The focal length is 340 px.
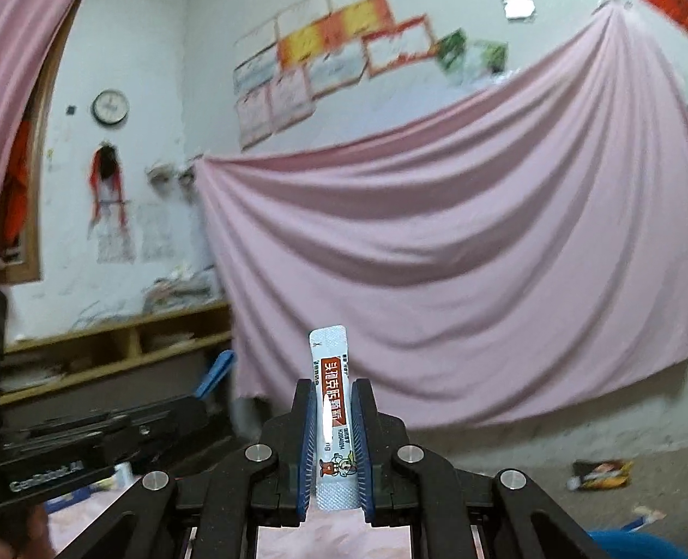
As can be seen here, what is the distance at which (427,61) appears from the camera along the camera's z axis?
0.949 meters

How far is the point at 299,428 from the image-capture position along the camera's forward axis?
3.45 inches

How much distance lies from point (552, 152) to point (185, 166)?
5.137 ft

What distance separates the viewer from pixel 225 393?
5.040 ft

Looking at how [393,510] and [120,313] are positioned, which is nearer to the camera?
[393,510]

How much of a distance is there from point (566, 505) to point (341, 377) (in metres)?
1.020

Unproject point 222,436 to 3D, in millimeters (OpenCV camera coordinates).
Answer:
(-606, 783, 1472)

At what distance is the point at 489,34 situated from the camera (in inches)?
32.60

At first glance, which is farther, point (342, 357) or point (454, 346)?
point (454, 346)

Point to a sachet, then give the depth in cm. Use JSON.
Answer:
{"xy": [332, 407], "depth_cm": 11.4}

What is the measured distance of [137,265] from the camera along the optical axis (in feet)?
4.201

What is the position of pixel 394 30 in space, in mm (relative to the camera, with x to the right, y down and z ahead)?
(198, -927, 986)

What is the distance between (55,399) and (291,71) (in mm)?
1604

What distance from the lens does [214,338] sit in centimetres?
124.8

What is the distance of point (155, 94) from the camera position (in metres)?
1.402

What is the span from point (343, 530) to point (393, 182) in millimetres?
925

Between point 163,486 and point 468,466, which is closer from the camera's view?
point 163,486

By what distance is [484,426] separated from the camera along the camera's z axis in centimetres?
96.3
